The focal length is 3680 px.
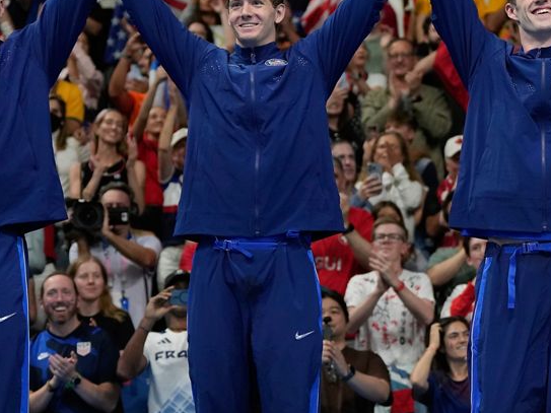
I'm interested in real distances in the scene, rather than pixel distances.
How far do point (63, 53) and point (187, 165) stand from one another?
28.7 inches

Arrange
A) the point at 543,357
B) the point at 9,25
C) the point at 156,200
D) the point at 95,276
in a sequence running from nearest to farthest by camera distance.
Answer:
the point at 543,357, the point at 95,276, the point at 156,200, the point at 9,25

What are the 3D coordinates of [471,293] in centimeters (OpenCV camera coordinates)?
(103, 46, 1931)

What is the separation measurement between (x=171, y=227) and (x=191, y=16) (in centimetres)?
343

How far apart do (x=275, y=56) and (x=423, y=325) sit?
5810mm

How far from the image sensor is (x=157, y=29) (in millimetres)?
14012

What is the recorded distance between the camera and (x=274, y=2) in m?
13.9

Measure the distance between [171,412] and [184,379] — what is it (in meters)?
0.21

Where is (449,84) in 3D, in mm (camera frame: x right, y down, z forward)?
(1170, -821, 24785)

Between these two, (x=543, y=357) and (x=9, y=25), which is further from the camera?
(x=9, y=25)

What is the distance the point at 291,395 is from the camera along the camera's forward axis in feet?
43.4

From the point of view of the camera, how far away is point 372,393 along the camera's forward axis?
58.4ft

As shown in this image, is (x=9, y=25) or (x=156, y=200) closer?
(x=156, y=200)

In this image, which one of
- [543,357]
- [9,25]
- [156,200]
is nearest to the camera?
[543,357]

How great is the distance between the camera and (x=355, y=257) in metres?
20.7

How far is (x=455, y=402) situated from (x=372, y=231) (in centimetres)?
243

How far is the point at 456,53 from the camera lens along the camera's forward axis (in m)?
14.2

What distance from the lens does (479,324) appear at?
1347cm

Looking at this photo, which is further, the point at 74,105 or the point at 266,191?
the point at 74,105

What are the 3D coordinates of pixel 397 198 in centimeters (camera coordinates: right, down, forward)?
(72, -5, 2185)

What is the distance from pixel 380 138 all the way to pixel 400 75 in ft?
5.78

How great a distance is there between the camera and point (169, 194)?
73.3 feet

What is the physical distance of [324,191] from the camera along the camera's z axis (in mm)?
13508
